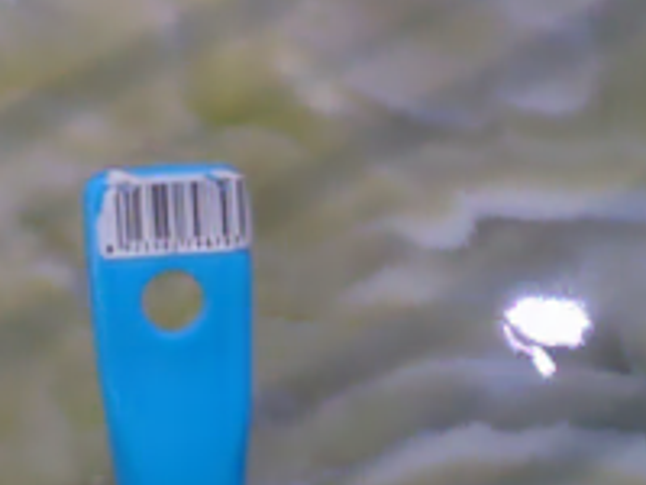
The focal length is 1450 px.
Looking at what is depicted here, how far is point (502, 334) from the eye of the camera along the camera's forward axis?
1.076 feet

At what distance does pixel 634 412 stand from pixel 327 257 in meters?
0.078

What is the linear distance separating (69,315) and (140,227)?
16.4cm

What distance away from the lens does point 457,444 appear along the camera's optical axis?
322mm

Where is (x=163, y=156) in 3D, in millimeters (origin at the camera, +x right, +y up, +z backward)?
(-35, 19, -313)

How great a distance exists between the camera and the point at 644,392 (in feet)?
1.098

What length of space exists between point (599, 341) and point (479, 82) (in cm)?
6.4

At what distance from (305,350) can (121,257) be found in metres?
0.174

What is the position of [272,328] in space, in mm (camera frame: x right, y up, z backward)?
(-11, -18, -315)

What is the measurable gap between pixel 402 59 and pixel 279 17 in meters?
0.029

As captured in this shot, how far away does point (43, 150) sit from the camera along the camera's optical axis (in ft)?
1.007

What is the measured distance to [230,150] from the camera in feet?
1.041

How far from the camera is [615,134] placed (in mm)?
340

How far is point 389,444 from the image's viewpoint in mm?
319

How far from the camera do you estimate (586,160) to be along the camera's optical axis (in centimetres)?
33.7

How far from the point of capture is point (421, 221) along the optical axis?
0.326m

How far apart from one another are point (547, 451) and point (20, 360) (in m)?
0.117

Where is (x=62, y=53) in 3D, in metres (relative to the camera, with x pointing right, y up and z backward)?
(-0.056, 0.041, -0.310)
